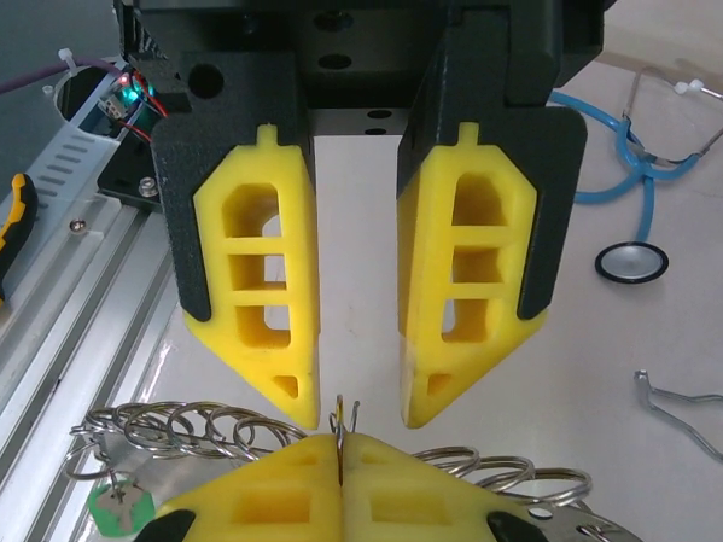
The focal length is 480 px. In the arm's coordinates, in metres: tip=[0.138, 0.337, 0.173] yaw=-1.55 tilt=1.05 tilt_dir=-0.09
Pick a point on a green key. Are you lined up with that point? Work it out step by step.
Green key: at (117, 519)
Where the gripper would land if lowered vertically: (275, 536)
Gap right in the picture ≈ -0.073 m
Gap up in the picture ≈ 0.005 m
Picture right, in the arm's axes = (cos(yaw), sin(yaw)) = (cos(-1.55), sin(-1.55)) = (0.021, -1.000)
Picture up, in the arm's axes = (-sin(yaw), cos(yaw)) = (1.000, 0.021)
Move = gap right × picture right + gap up × picture up = -0.073 × (0.021, -1.000) + 0.005 × (1.000, 0.021) = (0.003, 0.073) m
Goal = tip + move = (0.138, 0.337) + (0.003, 0.073) = (0.141, 0.410) m
Distance to move = √(0.003² + 0.073²) = 0.073 m
Lined up (within 0.02 m)? 0.073 ≥ 0.02, so no
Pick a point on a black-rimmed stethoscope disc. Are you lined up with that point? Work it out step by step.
Black-rimmed stethoscope disc: at (630, 262)
Where the gripper would land if lowered vertically: (275, 536)
Gap right in the picture ≈ 0.245 m
Gap up in the picture ≈ 0.185 m
Picture right, in the arm's axes = (cos(yaw), sin(yaw)) = (cos(-1.55), sin(-1.55)) = (0.021, -1.000)
Picture up, in the arm's axes = (-sin(yaw), cos(yaw)) = (1.000, 0.021)
Move = gap right × picture right + gap up × picture up = 0.245 × (0.021, -1.000) + 0.185 × (1.000, 0.021) = (0.190, -0.241) m
Goal = tip + move = (0.138, 0.337) + (0.190, -0.241) = (0.328, 0.096) m
Distance to move = √(0.190² + (-0.241)²) = 0.307 m
Lined up (within 0.02 m)? 0.307 ≥ 0.02, so no
